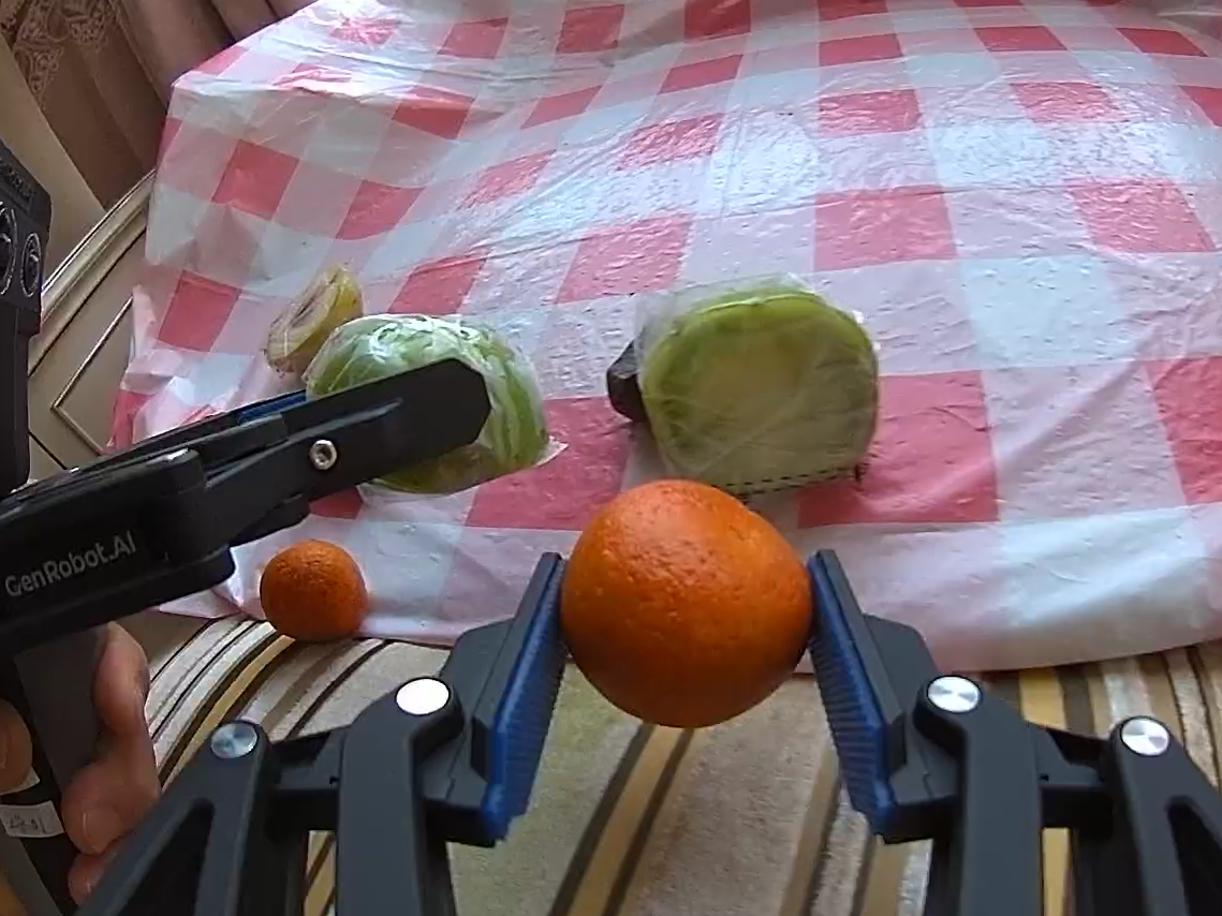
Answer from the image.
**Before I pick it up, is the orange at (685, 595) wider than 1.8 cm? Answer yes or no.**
Yes.

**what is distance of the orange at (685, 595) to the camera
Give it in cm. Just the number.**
9.6

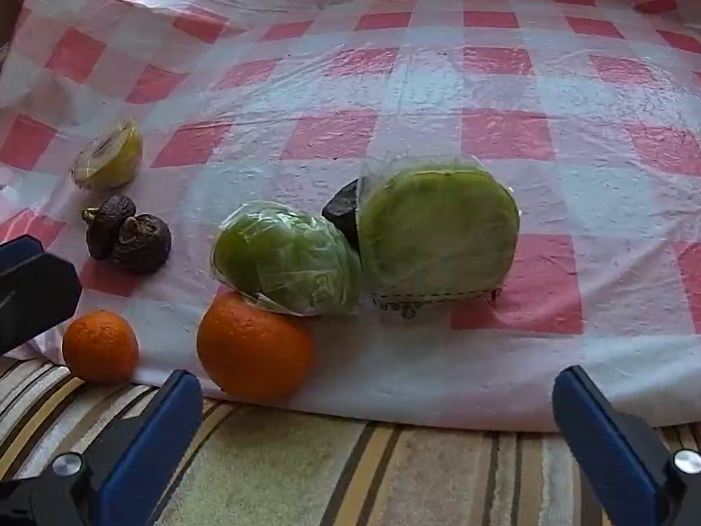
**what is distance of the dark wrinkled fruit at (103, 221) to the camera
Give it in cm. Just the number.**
21.1

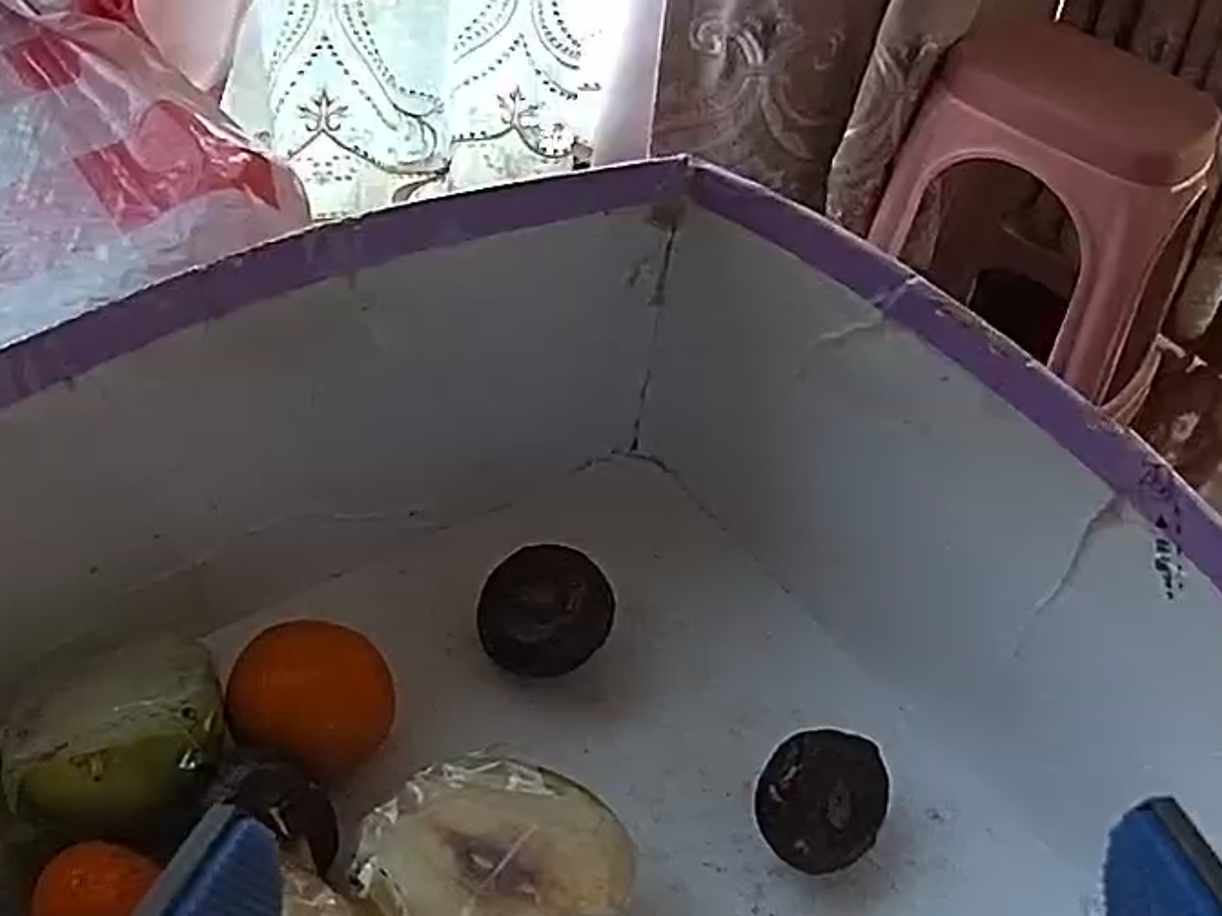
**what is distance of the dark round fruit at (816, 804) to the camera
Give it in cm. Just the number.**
28.1

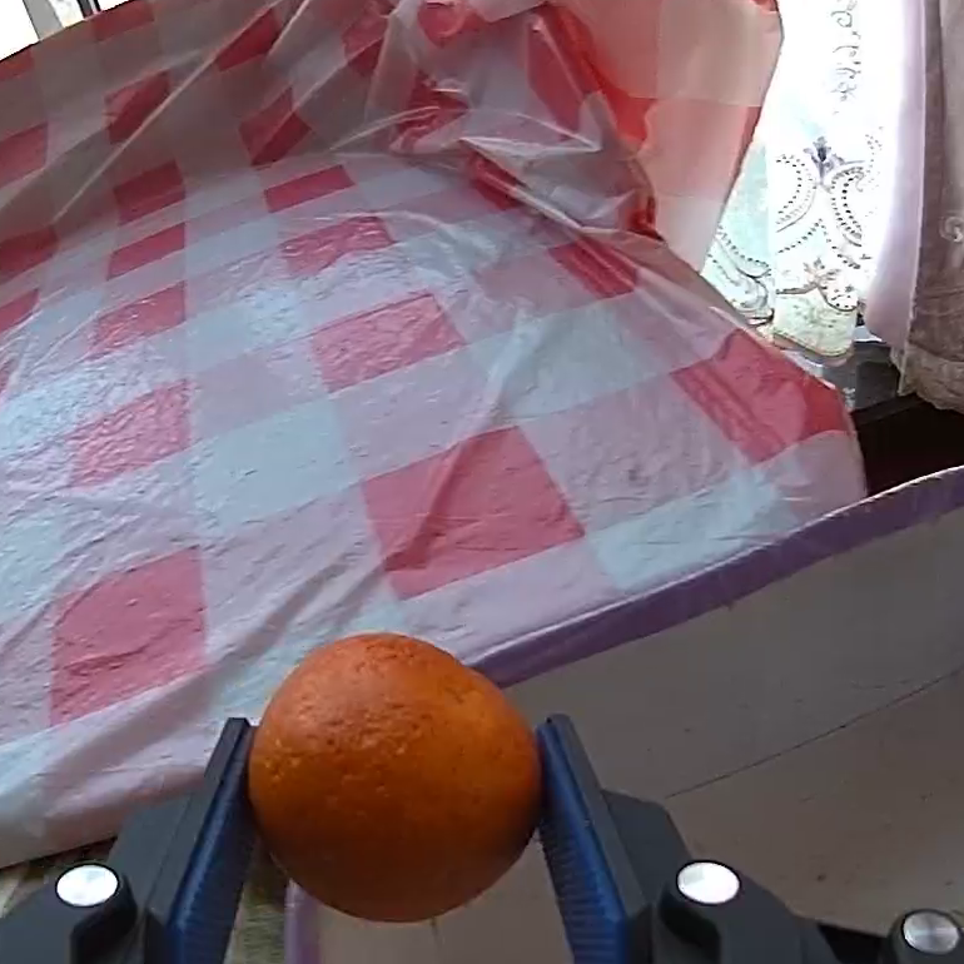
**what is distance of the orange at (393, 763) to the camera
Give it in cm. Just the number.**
9.6

